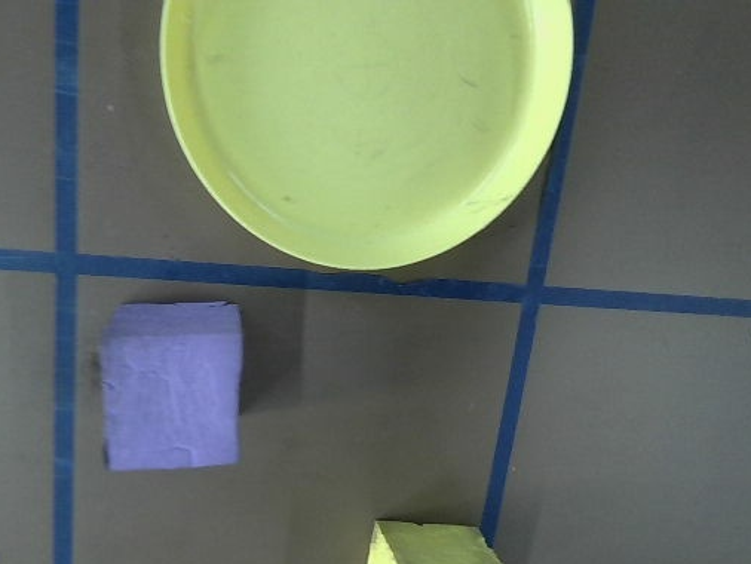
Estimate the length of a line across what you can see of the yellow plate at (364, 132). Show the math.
Actual size ≈ 17.5 cm
Edges: (177, 134), (552, 134)
Apparent size = 552 - 177 = 375 px
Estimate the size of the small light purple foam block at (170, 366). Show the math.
Actual size ≈ 7.7 cm
Edges: (169, 305), (173, 468)
Apparent size = √((173 - 169)² + (468 - 305)²) = 163 px
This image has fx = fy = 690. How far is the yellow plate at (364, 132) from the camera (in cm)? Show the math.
Distance = focal length · actual size / apparent size = 690 · 17.5 / 375 = 32.2 cm
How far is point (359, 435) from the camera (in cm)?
37.5
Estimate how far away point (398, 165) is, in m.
0.333
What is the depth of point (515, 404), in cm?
38.3
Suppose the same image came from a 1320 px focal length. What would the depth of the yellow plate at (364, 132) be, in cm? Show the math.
Distance = focal length · actual size / apparent size = 1320 · 17.5 / 375 = 61.6 cm
